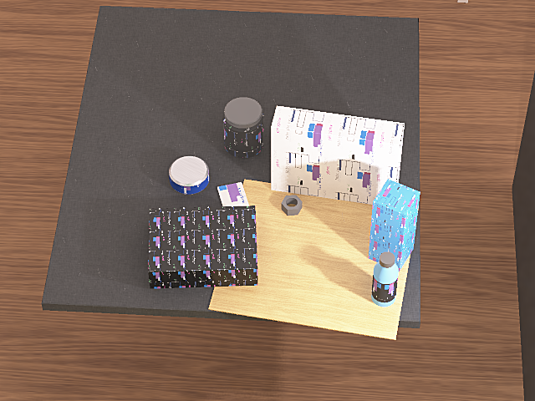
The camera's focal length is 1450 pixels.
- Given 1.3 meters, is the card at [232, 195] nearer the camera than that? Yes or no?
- No.
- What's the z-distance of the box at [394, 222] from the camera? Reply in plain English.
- About 2.83 meters from the camera.
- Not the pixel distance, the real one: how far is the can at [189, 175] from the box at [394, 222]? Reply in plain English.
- They're about 0.48 meters apart.
